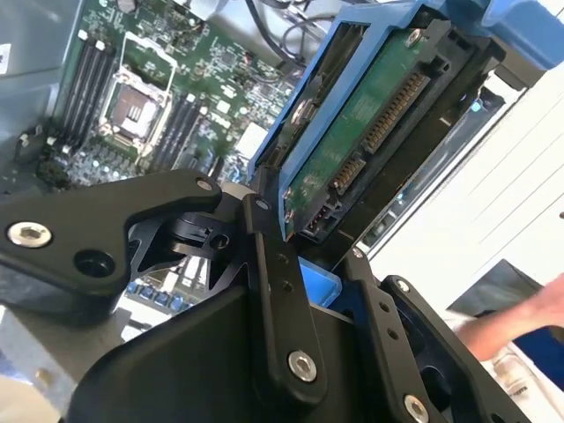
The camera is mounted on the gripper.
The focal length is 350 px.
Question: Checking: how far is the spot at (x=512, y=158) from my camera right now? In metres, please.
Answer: I'd estimate 0.507 metres.

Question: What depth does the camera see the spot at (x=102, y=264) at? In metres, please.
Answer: The spot at (x=102, y=264) sits about 0.070 metres away.

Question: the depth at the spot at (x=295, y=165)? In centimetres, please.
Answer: Approximately 13.7 centimetres.

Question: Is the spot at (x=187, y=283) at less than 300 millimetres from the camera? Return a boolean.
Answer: false

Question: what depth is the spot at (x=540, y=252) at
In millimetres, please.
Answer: I'd say 607 millimetres.

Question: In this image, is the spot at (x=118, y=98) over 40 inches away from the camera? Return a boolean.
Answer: false

